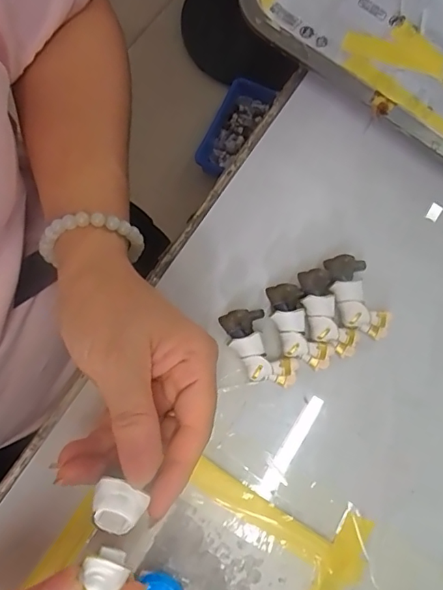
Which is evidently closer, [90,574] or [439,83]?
[90,574]

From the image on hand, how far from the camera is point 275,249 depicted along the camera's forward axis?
0.935ft

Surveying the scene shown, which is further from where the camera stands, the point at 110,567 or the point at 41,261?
the point at 41,261

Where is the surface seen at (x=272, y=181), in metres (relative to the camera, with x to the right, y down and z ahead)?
(0.032, -0.071, 0.302)

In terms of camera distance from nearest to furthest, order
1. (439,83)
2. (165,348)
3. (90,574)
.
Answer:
(90,574), (165,348), (439,83)

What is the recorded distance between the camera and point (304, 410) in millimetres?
264

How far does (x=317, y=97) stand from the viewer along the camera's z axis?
0.997ft

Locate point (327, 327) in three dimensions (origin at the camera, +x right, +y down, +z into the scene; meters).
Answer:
(0.057, 0.017, 0.257)

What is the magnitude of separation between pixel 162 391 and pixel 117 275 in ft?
0.196

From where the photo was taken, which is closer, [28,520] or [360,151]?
[28,520]

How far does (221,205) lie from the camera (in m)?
0.296

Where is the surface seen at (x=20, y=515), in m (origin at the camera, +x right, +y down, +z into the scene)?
(-0.108, 0.120, 0.259)

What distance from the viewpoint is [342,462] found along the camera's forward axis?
25.8cm

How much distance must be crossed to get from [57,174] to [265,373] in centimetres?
16.2

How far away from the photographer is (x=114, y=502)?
0.193 metres

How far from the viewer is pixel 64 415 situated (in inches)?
10.50

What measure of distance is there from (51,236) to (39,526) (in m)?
0.156

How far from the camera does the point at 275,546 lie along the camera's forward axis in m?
0.244

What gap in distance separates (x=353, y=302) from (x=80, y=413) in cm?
16.2

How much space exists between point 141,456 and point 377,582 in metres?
0.145

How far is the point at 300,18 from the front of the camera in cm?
32.4

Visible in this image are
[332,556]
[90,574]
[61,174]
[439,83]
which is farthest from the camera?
[439,83]

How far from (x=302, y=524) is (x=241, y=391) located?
0.075 m
